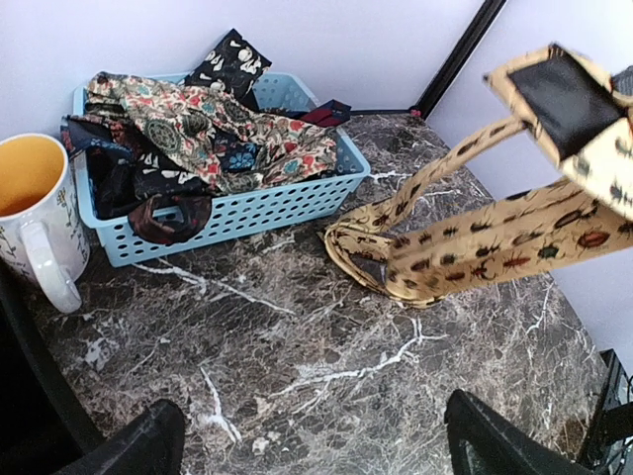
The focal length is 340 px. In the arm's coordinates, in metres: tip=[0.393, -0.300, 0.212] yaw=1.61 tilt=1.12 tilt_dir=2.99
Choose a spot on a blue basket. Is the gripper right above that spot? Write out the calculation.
Blue basket: at (240, 215)
Going straight down, the gripper lands at: (229, 445)
Error right in the image ≈ -0.018 m (measured in the arm's xy plane; from this camera angle, the point appears right of the landing spot)
Error up in the image ≈ 0.200 m
Image right, in the arm's axes = (cos(yaw), sin(yaw)) = (cos(1.61), sin(1.61)) = (-0.039, 0.999)
Image up, in the arm's axes = (-sin(yaw), cos(yaw)) = (-0.999, -0.039)
Move = error right × image right + error up × image up = -0.018 × (-0.039, 0.999) + 0.200 × (-0.999, -0.039) = (-0.199, -0.026) m
Goal = tip + move = (0.393, -0.300) + (-0.199, -0.026) = (0.194, -0.326) m
Distance to move = √((-0.199)² + (-0.026)²) = 0.201 m
Lined up (within 0.02 m)? 0.201 ≥ 0.02, so no
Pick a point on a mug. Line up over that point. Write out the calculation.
Mug: at (45, 246)
Going straight down, the gripper lands at: (229, 445)
Error right in the image ≈ -0.151 m
Error up in the image ≈ 0.090 m
Image right, in the arm's axes = (cos(yaw), sin(yaw)) = (cos(1.61), sin(1.61)) = (-0.039, 0.999)
Image up, in the arm's axes = (-sin(yaw), cos(yaw)) = (-0.999, -0.039)
Move = error right × image right + error up × image up = -0.151 × (-0.039, 0.999) + 0.090 × (-0.999, -0.039) = (-0.084, -0.154) m
Goal = tip + move = (0.393, -0.300) + (-0.084, -0.154) = (0.309, -0.454) m
Distance to move = √((-0.084)² + (-0.154)²) = 0.175 m
Already lined up (within 0.02 m)? 0.175 ≥ 0.02, so no
